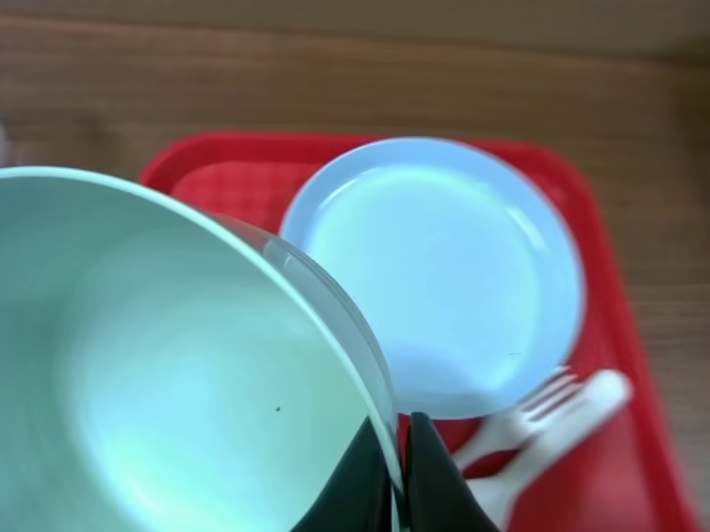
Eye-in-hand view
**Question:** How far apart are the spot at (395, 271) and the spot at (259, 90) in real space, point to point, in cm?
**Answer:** About 17.3 centimetres

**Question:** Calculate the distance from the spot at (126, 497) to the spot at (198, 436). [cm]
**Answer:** About 2.6 centimetres

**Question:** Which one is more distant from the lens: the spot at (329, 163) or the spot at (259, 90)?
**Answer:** The spot at (259, 90)

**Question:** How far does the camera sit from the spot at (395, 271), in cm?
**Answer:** About 29.8 centimetres

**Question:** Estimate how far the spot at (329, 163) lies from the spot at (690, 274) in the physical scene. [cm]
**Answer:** About 26.9 centimetres

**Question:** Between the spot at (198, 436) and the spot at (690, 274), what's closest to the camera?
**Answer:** The spot at (198, 436)

